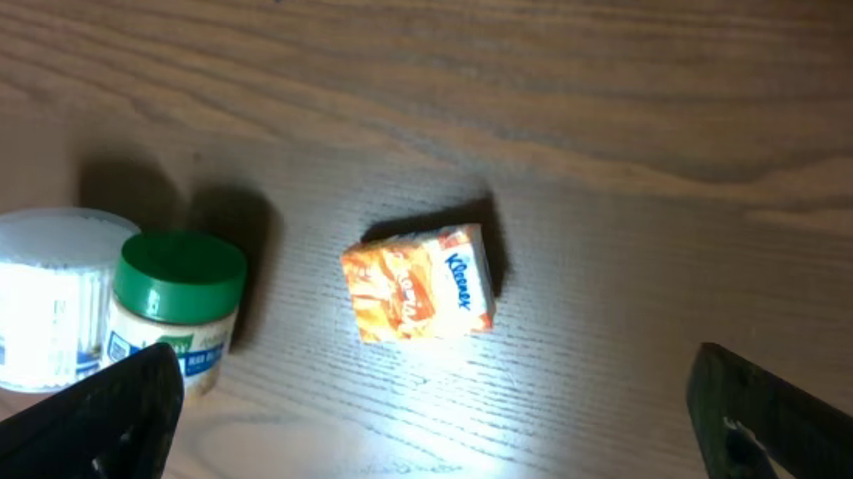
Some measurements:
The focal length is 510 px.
Sideways bump of the green-lidded jar at (179, 279) with the gripper: leading edge is left or right, camera view?
=> Left.
Which side of the orange packet at (417, 275) would I tap, left or right as seen in the image, to move it closer to the green-lidded jar at (179, 279)?
=> Right.
